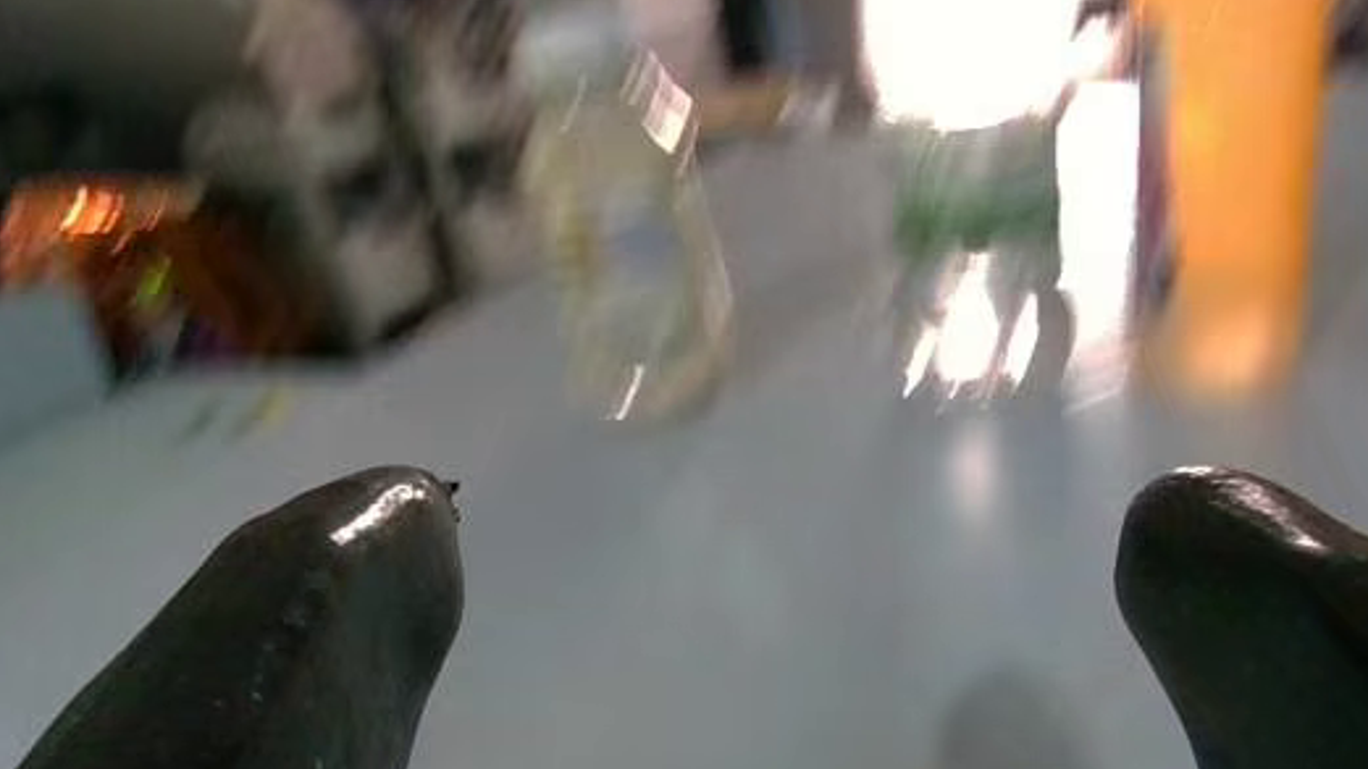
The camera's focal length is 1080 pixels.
**Would the bottle seen at column 615, row 198 go between two walls 100 millimetres apart? Write 1 for yes and 0 for no.**
1

**Give me the depth of the bottle seen at column 615, row 198.**
348 millimetres

**Measure longest side of the bottle seen at column 615, row 198.**
119 millimetres

